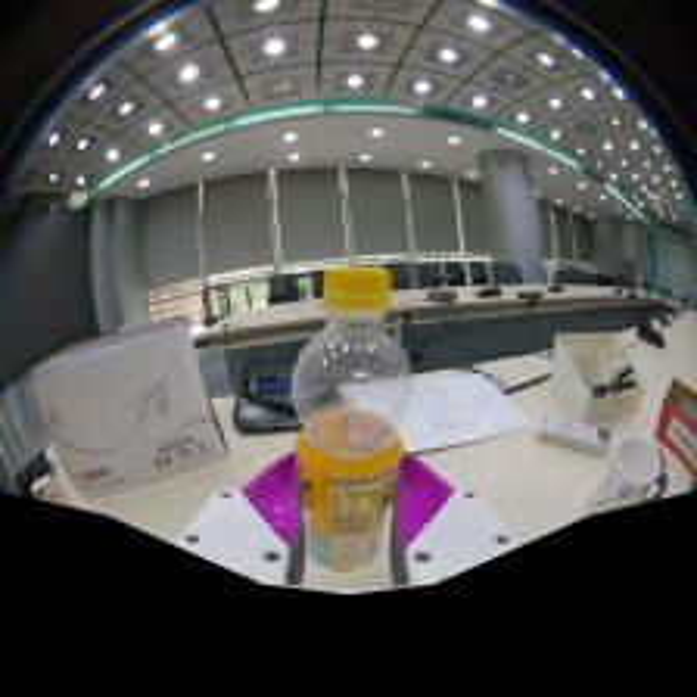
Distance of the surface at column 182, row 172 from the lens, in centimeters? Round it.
Around 300 centimeters.
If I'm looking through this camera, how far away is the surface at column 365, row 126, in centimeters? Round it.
Around 274 centimeters.
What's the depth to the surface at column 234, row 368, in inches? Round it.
Around 68 inches.
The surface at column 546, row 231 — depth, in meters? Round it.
Around 6.09 meters.
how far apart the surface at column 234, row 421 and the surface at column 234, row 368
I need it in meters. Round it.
Around 1.38 meters.
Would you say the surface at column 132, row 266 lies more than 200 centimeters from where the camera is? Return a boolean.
True
